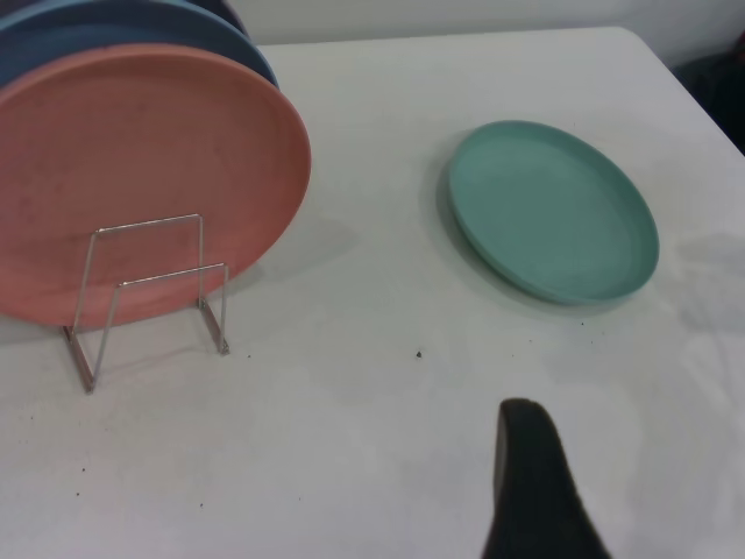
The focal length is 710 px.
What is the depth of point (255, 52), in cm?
38.4
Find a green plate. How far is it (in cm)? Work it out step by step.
Position in the image: (544, 206)
Opposite edges: (472, 134), (630, 292)
Size in pixels = sqrt((630 - 472)**2 + (292 - 134)**2) = 223 px
Actual size ~ 19.9 cm
Depth = focal length * actual size / size in pixels = 710 * 19.9 / 223 = 63.4 cm
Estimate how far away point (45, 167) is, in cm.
35.6
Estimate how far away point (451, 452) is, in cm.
47.5
